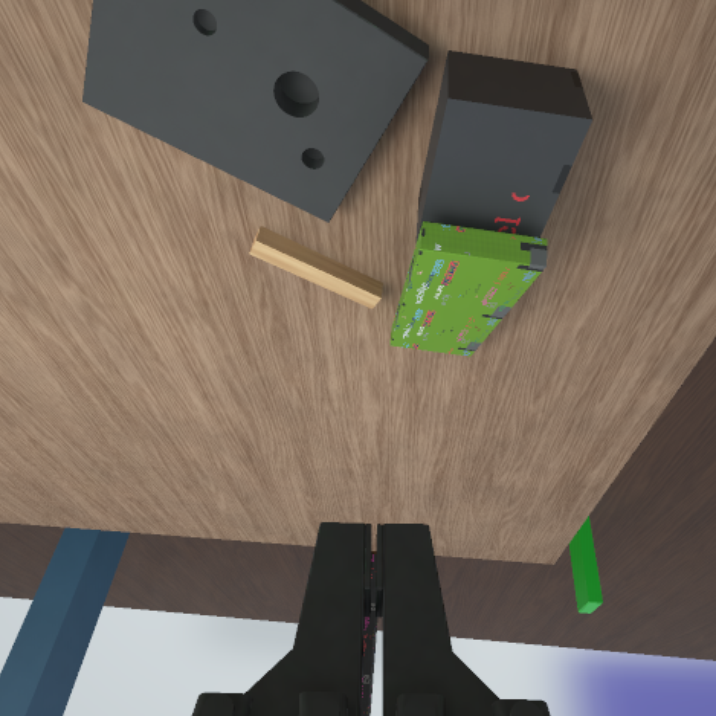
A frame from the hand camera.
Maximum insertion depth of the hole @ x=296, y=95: 12 millimeters
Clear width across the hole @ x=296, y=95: 19 millimeters
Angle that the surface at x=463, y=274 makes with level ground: 21°
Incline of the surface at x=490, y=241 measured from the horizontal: 69°
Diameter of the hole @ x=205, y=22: 9 millimeters
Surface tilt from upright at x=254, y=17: 90°
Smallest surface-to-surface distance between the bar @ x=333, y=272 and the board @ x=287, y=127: 32 millimeters
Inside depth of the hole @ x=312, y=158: 8 millimeters
